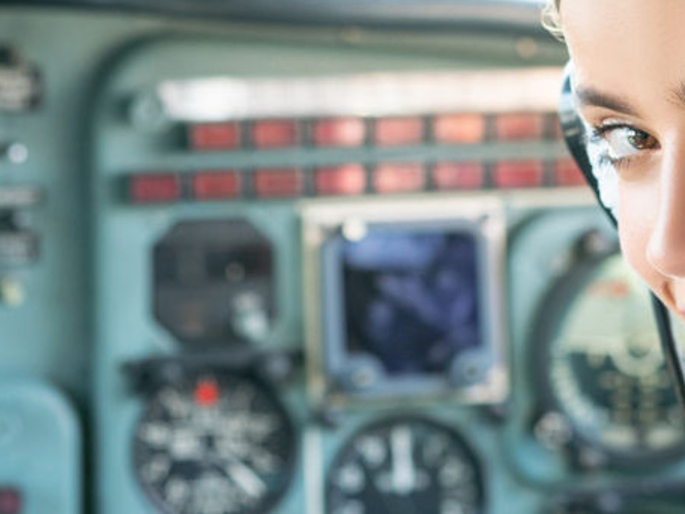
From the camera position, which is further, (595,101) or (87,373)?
(87,373)

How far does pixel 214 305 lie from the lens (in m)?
2.90

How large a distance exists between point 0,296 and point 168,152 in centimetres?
34

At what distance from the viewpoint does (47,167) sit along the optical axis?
2911mm

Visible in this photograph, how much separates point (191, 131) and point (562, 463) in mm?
775

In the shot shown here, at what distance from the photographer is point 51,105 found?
2901mm

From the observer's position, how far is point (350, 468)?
294cm

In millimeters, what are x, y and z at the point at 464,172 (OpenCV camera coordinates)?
(190, -132, 2939)

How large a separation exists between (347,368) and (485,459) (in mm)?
283

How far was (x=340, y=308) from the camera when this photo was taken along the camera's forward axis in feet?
9.51

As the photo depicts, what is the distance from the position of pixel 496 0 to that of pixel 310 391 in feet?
2.15

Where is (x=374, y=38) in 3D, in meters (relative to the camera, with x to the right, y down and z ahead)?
(0.05, -0.33, 2.86)

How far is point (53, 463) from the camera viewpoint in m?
2.87

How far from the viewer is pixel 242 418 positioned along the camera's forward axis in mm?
2930

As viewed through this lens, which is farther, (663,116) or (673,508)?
(673,508)

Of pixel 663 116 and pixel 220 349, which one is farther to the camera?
pixel 220 349

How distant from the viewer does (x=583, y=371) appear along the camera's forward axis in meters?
2.97

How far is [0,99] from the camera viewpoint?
2858 mm

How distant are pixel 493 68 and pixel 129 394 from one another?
0.75 meters

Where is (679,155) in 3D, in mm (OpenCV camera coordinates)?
(205, -62, 1150)

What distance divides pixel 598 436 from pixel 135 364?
2.37 ft
